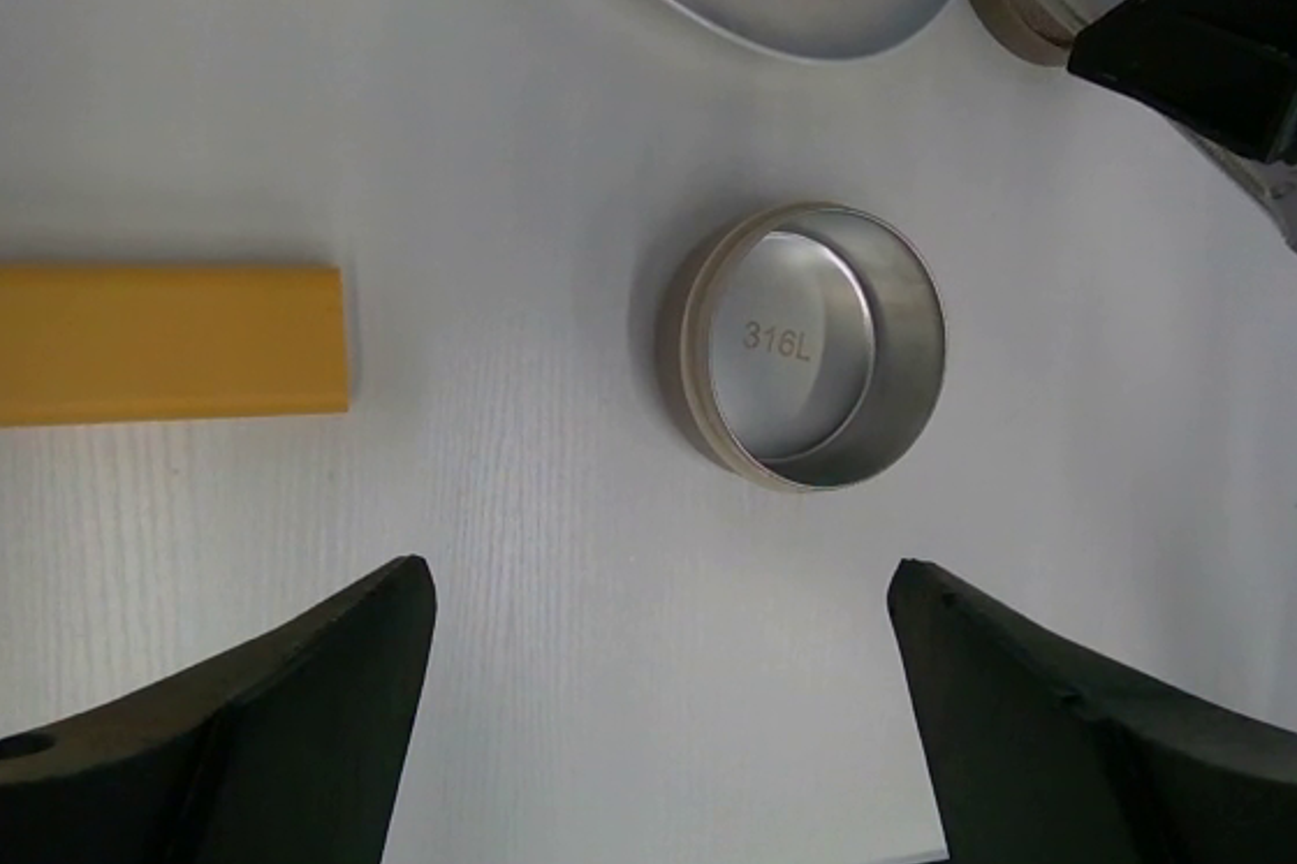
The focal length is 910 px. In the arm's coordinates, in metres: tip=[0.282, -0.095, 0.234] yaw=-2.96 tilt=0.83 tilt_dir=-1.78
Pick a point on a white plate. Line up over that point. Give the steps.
White plate: at (858, 12)
Where the gripper would land: (455, 448)
Offset right in the image: about 0.164 m
Offset up in the image: about 0.180 m
Image right, in the arm's axes = (cos(yaw), sin(yaw)) = (cos(-2.96), sin(-2.96)) = (-0.984, -0.181)
Image up, in the arm's axes = (-sin(yaw), cos(yaw)) = (0.181, -0.984)
Move = offset right * image right + offset up * image up = 0.164 * (-0.984, -0.181) + 0.180 * (0.181, -0.984) = (-0.129, -0.207) m
New position = tip + move = (0.282, -0.095) + (-0.129, -0.207) = (0.153, -0.302) m
Length of the move = sqrt((-0.129)^2 + (-0.207)^2) = 0.244 m
Lined up to begin with (within 0.02 m)? 0.244 >= 0.02, so no
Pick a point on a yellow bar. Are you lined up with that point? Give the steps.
Yellow bar: at (40, 343)
Where the gripper would land: (455, 448)
Offset right in the image: about -0.130 m
Offset up in the image: about 0.039 m
Image right, in the arm's axes = (cos(yaw), sin(yaw)) = (cos(-2.96), sin(-2.96)) = (-0.984, -0.181)
Image up, in the arm's axes = (-sin(yaw), cos(yaw)) = (0.181, -0.984)
Move = offset right * image right + offset up * image up = -0.130 * (-0.984, -0.181) + 0.039 * (0.181, -0.984) = (0.135, -0.015) m
New position = tip + move = (0.282, -0.095) + (0.135, -0.015) = (0.417, -0.110) m
Length of the move = sqrt(0.135^2 + (-0.015)^2) = 0.136 m
Lined up (within 0.02 m)? 0.136 >= 0.02, so no
